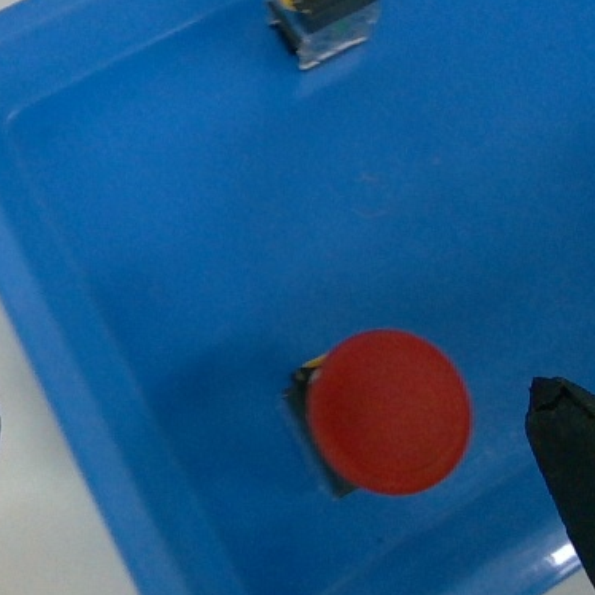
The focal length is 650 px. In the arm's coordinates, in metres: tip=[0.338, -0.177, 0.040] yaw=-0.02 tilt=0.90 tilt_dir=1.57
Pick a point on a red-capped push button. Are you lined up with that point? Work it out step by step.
Red-capped push button: pixel (388, 412)
Spot straight below the gripper: (259, 462)
Gap right in the image ≈ 0.029 m
Gap up in the image ≈ 0.006 m
Image right, in the arm's axes = (cos(yaw), sin(yaw)) = (cos(-0.02), sin(-0.02)) = (1.000, -0.020)
Image up, in the arm's axes = (-sin(yaw), cos(yaw)) = (0.020, 1.000)
Move = gap right × image right + gap up × image up = 0.029 × (1.000, -0.020) + 0.006 × (0.020, 1.000) = (0.029, 0.005) m
Target = tip + move = (0.338, -0.177) + (0.029, 0.005) = (0.367, -0.172) m
Distance to move = √(0.029² + 0.005²) = 0.029 m
Lined up (within 0.02 m)? 0.029 ≥ 0.02, so no
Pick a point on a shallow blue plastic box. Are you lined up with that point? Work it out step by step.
Shallow blue plastic box: pixel (89, 328)
Spot straight below the gripper: (259, 462)
Gap right in the image ≈ -0.057 m
Gap up in the image ≈ 0.047 m
Image right, in the arm's axes = (cos(yaw), sin(yaw)) = (cos(-0.02), sin(-0.02)) = (1.000, -0.020)
Image up, in the arm's axes = (-sin(yaw), cos(yaw)) = (0.020, 1.000)
Move = gap right × image right + gap up × image up = -0.057 × (1.000, -0.020) + 0.047 × (0.020, 1.000) = (-0.056, 0.048) m
Target = tip + move = (0.338, -0.177) + (-0.056, 0.048) = (0.282, -0.129) m
Distance to move = √((-0.056)² + 0.048²) = 0.074 m
Lined up (within 0.02 m)? 0.074 ≥ 0.02, so no
